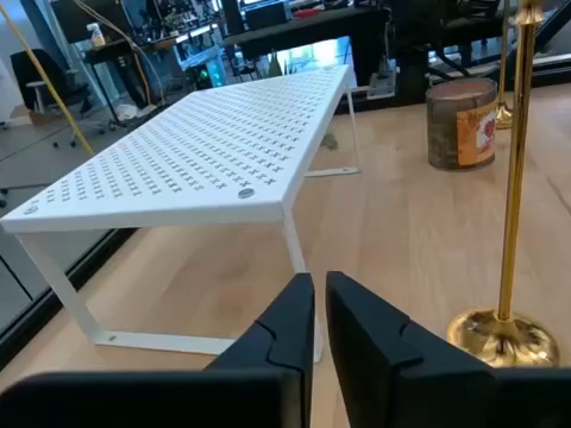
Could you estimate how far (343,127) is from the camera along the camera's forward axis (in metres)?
0.683

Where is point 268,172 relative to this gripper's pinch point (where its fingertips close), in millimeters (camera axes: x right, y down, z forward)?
(-19, -45, 124)

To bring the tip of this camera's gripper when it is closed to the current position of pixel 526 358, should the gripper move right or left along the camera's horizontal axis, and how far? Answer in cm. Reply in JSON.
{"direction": "right", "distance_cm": 14.2}

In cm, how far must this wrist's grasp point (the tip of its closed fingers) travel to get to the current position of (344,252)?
27.3

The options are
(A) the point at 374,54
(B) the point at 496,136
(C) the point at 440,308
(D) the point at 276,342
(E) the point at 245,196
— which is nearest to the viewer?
(D) the point at 276,342

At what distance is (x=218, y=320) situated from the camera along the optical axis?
0.335m

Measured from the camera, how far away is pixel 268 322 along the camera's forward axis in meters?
0.074

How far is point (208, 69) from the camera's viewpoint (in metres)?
4.744

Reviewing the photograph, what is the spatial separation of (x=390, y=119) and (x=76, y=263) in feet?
1.742

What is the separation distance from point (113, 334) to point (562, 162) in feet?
1.640

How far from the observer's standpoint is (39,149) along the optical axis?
16.038ft

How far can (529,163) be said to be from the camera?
444 mm

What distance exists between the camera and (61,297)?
0.310m

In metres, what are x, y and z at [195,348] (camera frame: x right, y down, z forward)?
(-0.072, 0.109, 0.307)

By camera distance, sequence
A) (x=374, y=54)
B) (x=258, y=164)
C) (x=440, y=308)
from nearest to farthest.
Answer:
(x=258, y=164), (x=440, y=308), (x=374, y=54)

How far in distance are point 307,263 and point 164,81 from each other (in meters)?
4.927

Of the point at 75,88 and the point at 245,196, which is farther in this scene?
the point at 75,88

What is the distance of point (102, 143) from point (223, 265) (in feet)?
15.166

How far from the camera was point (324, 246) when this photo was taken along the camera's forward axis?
1.292ft

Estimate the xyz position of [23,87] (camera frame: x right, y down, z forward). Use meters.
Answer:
(-3.301, -1.591, 4.754)

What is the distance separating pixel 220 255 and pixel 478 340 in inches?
10.35

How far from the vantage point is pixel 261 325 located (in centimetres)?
7.3

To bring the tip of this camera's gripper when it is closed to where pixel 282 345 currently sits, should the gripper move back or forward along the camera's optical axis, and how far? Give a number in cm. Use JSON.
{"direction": "back", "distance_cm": 4.5}

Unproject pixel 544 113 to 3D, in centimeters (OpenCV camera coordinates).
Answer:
(37.1, -14.4, 55.5)

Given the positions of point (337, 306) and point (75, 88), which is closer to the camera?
point (337, 306)

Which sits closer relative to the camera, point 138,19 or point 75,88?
point 138,19

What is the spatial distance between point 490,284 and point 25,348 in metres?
0.414
